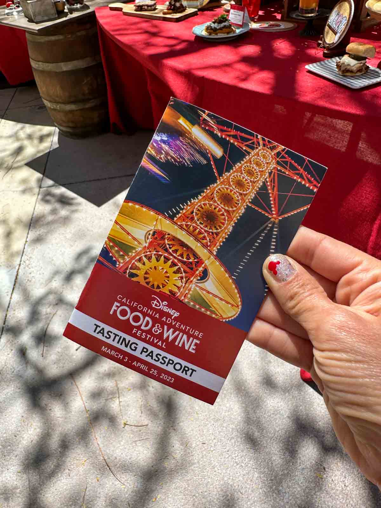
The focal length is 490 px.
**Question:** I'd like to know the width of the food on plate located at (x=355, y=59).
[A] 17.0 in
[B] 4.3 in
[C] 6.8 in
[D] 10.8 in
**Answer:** B

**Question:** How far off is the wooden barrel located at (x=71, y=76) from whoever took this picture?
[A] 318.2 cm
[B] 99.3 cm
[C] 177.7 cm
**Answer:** A

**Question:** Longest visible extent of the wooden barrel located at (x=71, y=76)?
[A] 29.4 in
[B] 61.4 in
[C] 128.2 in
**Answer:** A

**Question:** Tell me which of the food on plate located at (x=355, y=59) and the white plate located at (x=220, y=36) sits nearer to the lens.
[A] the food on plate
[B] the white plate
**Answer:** A

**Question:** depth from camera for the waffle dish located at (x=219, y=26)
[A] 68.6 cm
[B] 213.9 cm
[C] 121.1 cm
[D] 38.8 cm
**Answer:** B

